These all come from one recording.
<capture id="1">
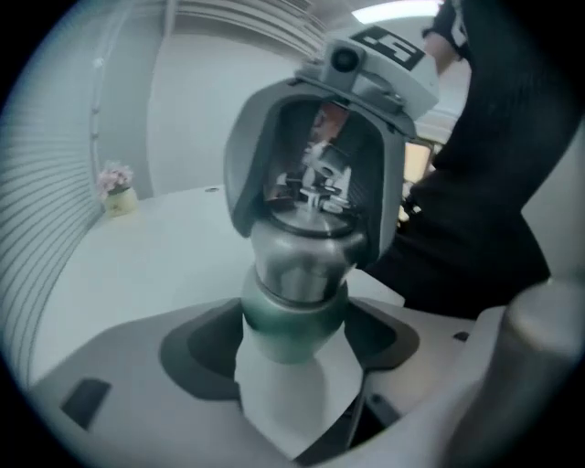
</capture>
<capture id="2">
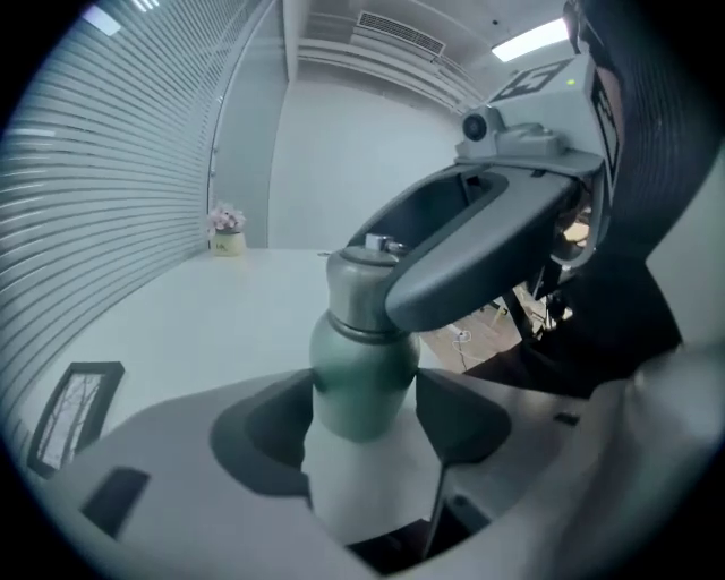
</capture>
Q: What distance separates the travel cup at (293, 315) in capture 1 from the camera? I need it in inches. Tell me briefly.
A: 2.6 inches, roughly.
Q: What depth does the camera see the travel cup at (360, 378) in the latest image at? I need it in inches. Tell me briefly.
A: About 2.9 inches from the camera.
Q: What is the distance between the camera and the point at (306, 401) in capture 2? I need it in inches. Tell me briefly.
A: It's about 3.1 inches away.
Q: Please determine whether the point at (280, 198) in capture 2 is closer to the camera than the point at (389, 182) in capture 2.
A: yes
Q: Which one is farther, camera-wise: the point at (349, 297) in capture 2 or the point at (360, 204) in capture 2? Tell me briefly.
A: It's the point at (360, 204) in capture 2.
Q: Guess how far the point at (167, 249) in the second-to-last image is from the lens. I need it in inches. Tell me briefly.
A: 8.6 inches, roughly.
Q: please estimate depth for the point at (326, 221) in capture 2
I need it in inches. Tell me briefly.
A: 66.3 inches from the camera.
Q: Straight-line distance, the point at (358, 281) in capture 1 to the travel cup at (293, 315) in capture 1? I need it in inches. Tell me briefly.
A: 7.2 inches
